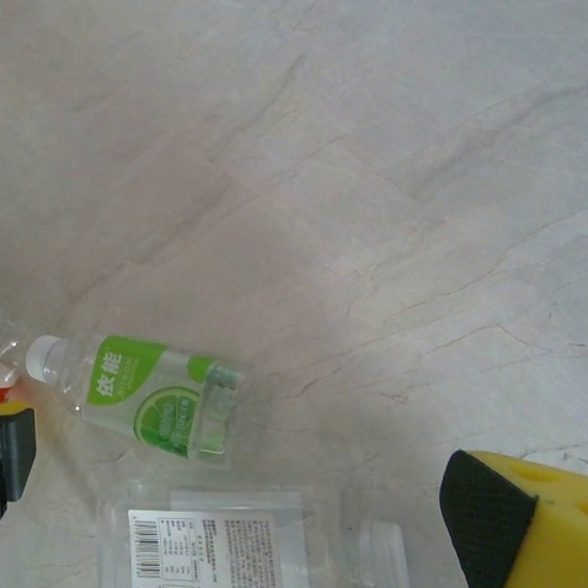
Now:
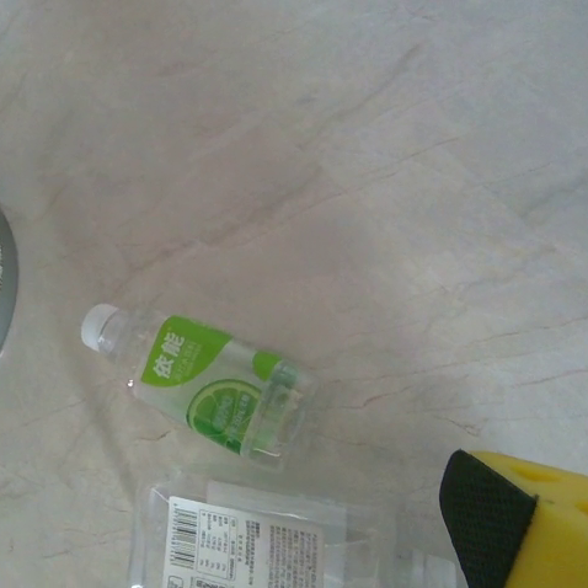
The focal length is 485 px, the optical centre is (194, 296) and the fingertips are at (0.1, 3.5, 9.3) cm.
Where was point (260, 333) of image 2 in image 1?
[197, 340]
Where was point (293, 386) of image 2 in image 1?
[226, 384]
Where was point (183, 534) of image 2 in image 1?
[146, 545]
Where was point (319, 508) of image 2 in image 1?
[267, 496]
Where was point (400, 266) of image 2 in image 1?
[315, 257]
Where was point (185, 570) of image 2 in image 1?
[152, 580]
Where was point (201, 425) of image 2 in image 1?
[148, 435]
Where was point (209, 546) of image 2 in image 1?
[172, 552]
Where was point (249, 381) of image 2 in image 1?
[186, 386]
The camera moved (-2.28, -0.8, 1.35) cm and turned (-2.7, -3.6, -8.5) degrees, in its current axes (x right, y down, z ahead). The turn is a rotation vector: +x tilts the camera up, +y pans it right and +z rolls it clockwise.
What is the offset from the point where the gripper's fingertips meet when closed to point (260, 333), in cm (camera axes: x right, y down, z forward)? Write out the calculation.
Match in image 1: (197, 340)
Lens distortion: small
With the camera's turn undone = (197, 340) rotated by (2.7, 3.6, 8.5) degrees = (223, 319)
Parallax in x = 223 - 260 = -37 px
Pixels from centre = 223 - 194 = 29 px
Depth = (focal length * move right - pixels from centre * move ahead) / parallax = (485 * (-2.28) - 29 * 1.35) / (-37) = (-1105.8 - 39.15) / (-37) = -1144.95 / (-37) = 30.9 cm
Right of the camera = (x - centre x) * depth / focal length = (260 - 194) * 30.9 / 485 = 4.2 cm
Down from the camera = (y - centre y) * depth / focal length = (333 - 296) * 30.9 / 485 = 2.4 cm
From the fingertips = (right, down, depth) - fingertips = (4.2, 2.4, 30.9) - (0.1, 3.5, 9.3) = (4.1, -1.1, 21.6) cm
Between the fingers? no
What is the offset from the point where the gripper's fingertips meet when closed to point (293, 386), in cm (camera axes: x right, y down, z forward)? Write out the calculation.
Match in image 1: (226, 384)
Lens distortion: small
With the camera's turn undone = (226, 384) rotated by (2.7, 3.6, 8.5) degrees = (245, 367)
Parallax in x = 245 - 293 = -48 px
Pixels from centre = 245 - 194 = 51 px
Depth = (focal length * move right - pixels from centre * move ahead) / parallax = (485 * (-2.28) - 51 * 1.35) / (-48) = (-1105.8 - 68.85) / (-48) = -1174.65 / (-48) = 24.5 cm
Right of the camera = (x - centre x) * depth / focal length = (293 - 194) * 24.5 / 485 = 5.0 cm
Down from the camera = (y - centre y) * depth / focal length = (386 - 296) * 24.5 / 485 = 4.5 cm
From the fingertips = (right, down, depth) - fingertips = (5.0, 4.5, 24.5) - (0.1, 3.5, 9.3) = (4.9, 1.0, 15.2) cm
Between the fingers? no
